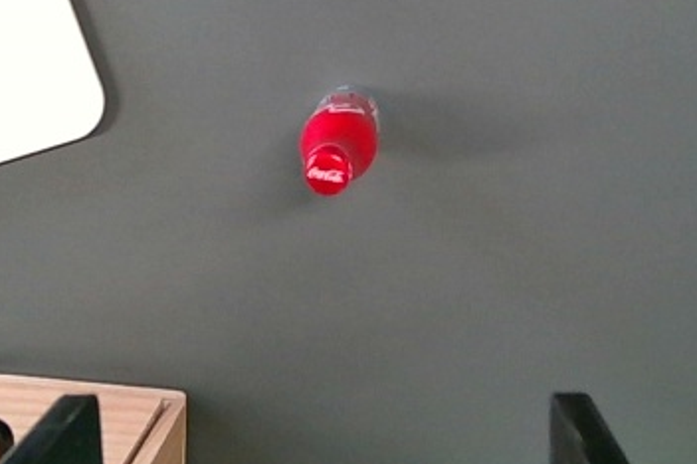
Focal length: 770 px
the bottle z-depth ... 50 cm
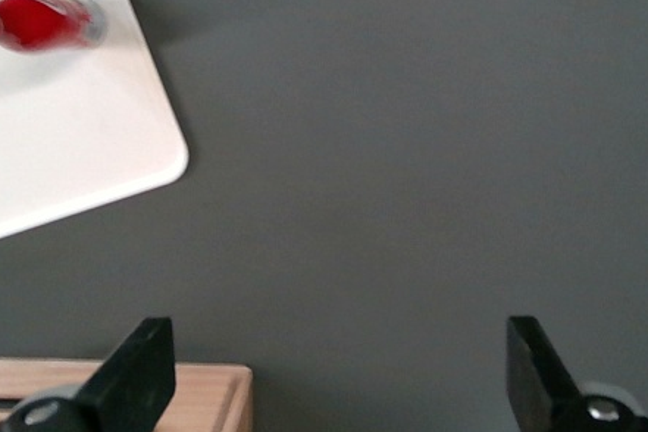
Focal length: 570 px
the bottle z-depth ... 44 cm
